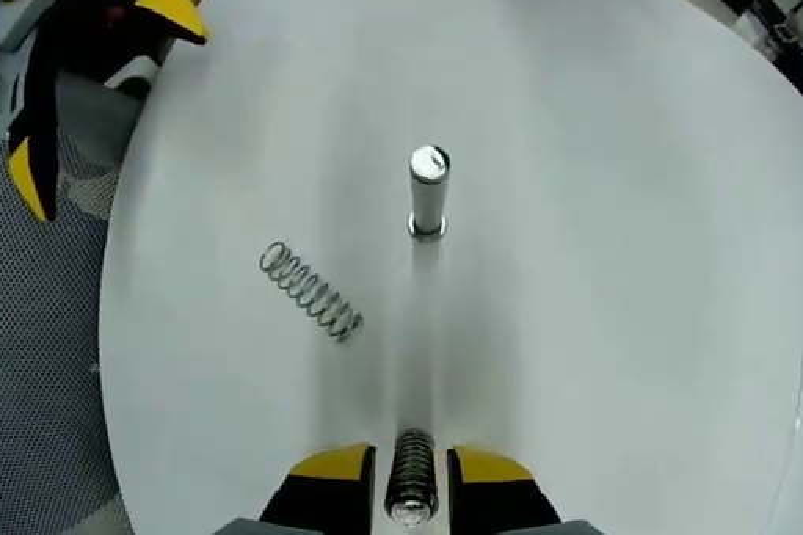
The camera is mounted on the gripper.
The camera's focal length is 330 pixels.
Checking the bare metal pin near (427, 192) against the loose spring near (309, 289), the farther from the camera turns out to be the loose spring.
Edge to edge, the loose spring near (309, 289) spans 1.9 cm.
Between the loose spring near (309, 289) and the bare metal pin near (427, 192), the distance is 7.5 cm.
